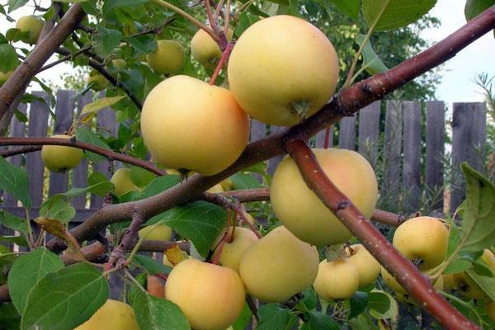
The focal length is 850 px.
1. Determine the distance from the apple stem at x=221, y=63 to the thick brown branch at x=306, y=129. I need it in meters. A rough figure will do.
Roughly 0.07 meters.
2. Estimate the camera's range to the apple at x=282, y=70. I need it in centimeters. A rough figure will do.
48 centimeters, roughly.
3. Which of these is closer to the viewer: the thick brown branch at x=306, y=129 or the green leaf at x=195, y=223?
The closer one is the thick brown branch.
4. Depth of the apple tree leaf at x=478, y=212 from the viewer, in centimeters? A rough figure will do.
47 centimeters from the camera.
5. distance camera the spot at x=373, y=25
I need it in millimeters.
The camera is 543 millimeters from the spot at x=373, y=25.
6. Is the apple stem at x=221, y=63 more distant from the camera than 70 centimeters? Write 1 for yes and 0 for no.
0
